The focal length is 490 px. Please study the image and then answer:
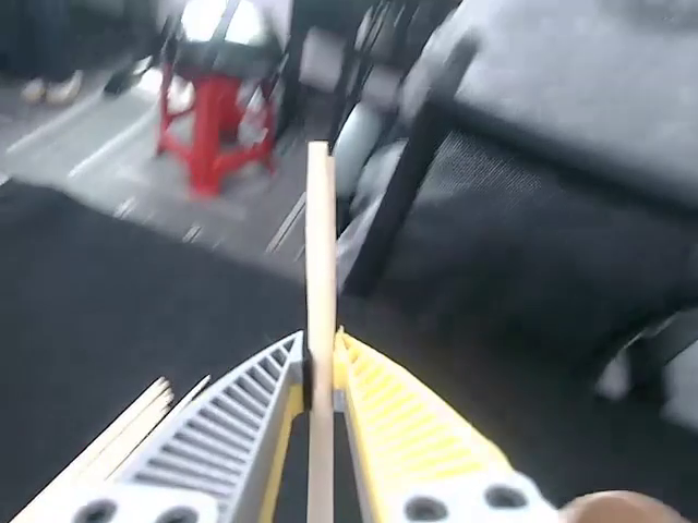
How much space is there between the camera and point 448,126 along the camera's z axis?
44.1cm

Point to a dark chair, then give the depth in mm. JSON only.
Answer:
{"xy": [513, 163], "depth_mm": 453}

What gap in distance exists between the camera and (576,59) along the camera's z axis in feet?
1.931

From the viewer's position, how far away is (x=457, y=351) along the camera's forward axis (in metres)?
0.517

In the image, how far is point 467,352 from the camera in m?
0.520

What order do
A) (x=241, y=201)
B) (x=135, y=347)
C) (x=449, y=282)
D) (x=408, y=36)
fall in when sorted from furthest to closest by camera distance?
1. (x=241, y=201)
2. (x=408, y=36)
3. (x=449, y=282)
4. (x=135, y=347)

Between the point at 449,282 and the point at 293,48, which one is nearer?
the point at 449,282

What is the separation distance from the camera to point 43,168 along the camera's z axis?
5.113ft

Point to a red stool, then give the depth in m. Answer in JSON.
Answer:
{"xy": [213, 104], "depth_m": 1.410}

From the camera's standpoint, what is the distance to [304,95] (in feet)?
6.375

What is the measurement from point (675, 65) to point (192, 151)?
127.1cm

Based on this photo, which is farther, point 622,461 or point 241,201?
point 241,201

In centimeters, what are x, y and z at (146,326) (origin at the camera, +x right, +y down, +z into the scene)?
(-17.8, 6.6, 46.6)

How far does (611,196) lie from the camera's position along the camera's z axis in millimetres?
446

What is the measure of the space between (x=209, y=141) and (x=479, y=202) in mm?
1147

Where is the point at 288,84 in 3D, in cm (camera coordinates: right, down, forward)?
(-18.0, -63.6, 183.8)

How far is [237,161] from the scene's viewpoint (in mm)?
1615

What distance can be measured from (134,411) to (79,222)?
23.4 cm

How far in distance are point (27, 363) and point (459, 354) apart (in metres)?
0.400
